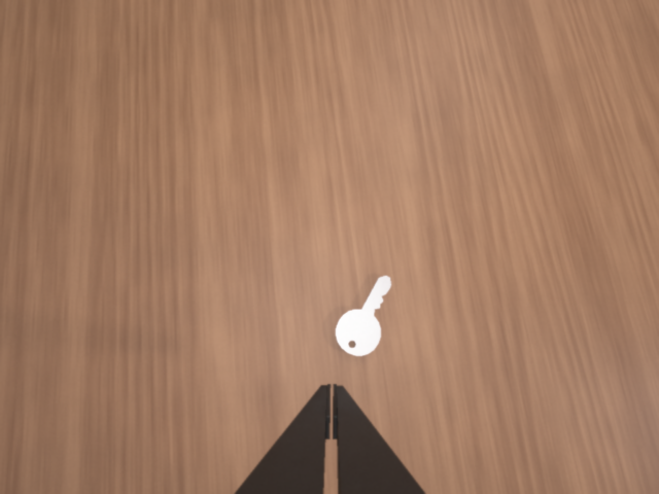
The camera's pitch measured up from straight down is 13°.
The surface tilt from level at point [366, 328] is 0°.
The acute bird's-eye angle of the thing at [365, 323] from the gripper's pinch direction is 52°.
